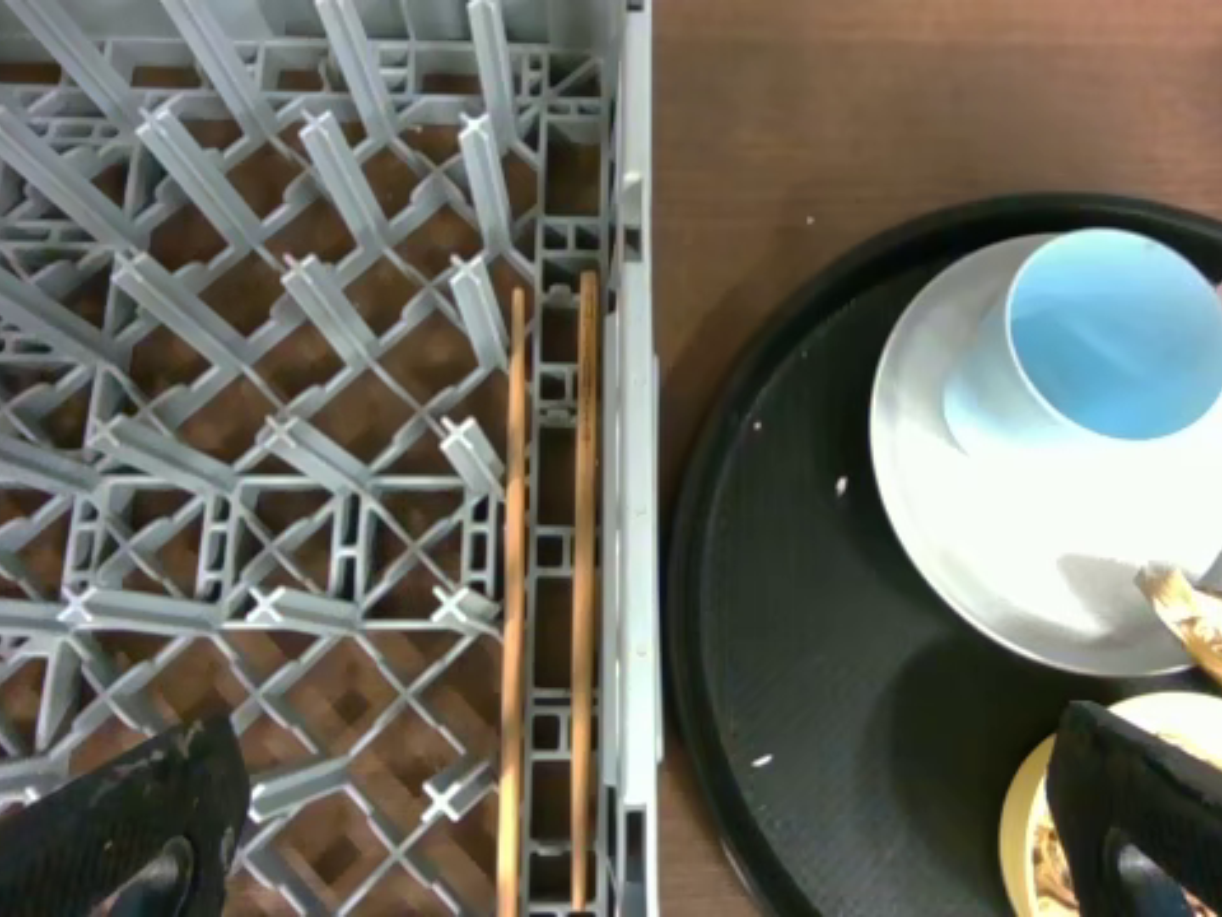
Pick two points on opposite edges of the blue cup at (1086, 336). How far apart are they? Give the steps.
Physical size ~ 7.6 cm
Edges: (1084, 233), (1090, 452)
Size in pixels = sqrt((1090 - 1084)**2 + (452 - 233)**2) = 219 px
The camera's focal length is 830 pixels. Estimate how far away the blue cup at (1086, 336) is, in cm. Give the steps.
Depth = focal length * physical size / size in pixels = 830 * 7.6 / 219 = 28.8 cm
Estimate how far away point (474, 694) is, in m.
0.316
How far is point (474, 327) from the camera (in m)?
0.296
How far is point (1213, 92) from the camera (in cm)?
41.1
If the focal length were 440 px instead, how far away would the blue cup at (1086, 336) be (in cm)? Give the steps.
Depth = focal length * physical size / size in pixels = 440 * 7.6 / 219 = 15.3 cm
